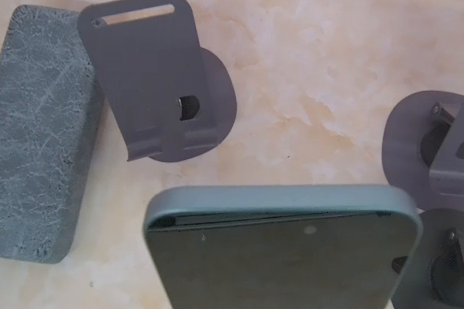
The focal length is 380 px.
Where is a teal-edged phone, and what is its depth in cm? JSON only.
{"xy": [278, 264], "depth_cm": 10.4}
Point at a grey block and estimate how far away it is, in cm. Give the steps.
Pixel: (22, 194)
Edge pixels: (7, 258), (66, 10)
Apparent span = sqrt((66 - 7)^2 + (258 - 10)^2) = 255 px
Real span ≈ 15.8 cm
Depth = focal length * real span / apparent span = 380 * 15.8 / 255 = 23.5 cm
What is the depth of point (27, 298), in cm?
25.5
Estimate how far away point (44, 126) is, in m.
0.245
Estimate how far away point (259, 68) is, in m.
0.282
